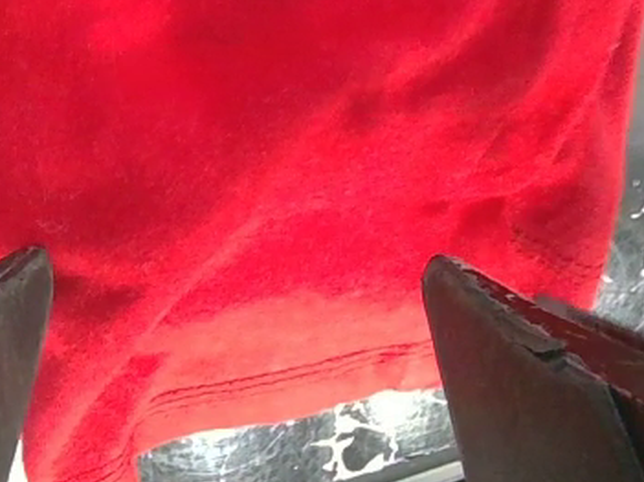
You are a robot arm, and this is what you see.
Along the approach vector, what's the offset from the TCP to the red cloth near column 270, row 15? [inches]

about 1.6 in

